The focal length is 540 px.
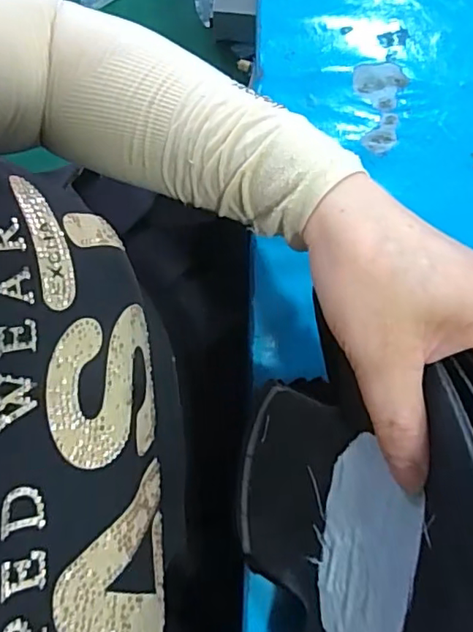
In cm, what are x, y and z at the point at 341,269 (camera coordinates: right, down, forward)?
(4.2, -2.1, 21.3)

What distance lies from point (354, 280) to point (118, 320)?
96 mm

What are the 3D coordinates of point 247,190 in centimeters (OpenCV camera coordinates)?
(0.5, -5.9, 24.0)

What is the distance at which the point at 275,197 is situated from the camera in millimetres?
231

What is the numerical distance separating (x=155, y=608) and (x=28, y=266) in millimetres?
138

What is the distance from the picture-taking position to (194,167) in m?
0.25

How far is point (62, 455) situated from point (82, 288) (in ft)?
0.19

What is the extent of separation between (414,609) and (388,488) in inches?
1.63

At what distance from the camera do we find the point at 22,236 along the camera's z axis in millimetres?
200

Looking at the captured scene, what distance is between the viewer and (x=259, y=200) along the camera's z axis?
238mm

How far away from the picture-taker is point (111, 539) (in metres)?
0.22

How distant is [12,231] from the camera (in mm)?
197

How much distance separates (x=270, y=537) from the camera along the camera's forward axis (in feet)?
1.03

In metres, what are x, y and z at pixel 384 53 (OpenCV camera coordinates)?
(0.102, -0.183, 0.340)

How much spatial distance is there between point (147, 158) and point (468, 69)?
237 mm

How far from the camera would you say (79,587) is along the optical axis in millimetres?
207

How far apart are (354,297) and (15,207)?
0.13 metres

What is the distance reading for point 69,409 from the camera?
210mm
